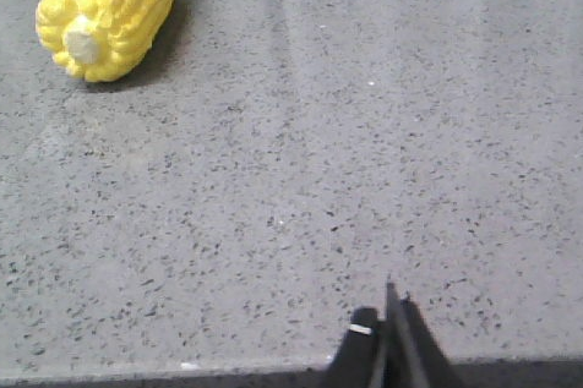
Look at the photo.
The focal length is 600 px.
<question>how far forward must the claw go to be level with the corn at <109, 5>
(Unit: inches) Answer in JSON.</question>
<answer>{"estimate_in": 7.7}</answer>
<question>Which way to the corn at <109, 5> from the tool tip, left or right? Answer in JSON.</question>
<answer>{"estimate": "left"}</answer>
